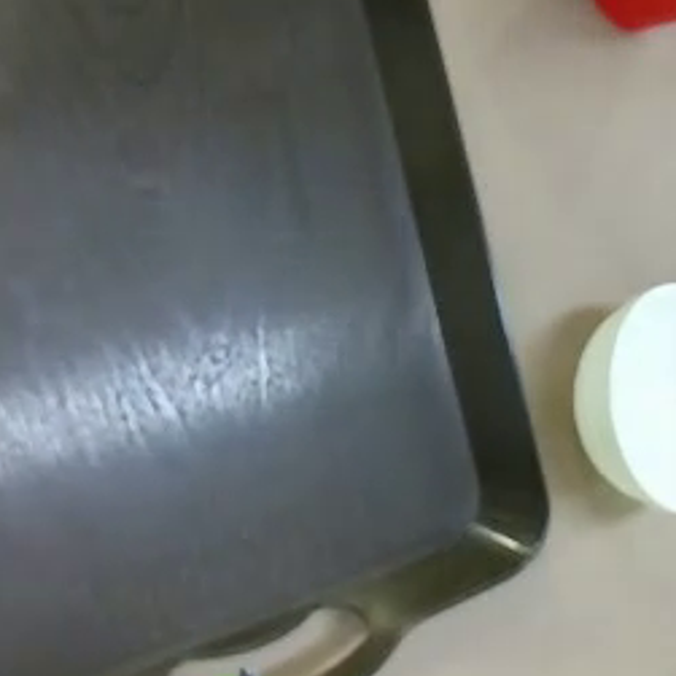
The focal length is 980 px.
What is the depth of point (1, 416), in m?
0.308
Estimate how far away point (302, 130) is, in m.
0.406
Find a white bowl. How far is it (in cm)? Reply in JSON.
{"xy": [674, 397], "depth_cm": 46.6}
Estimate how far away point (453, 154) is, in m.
0.429
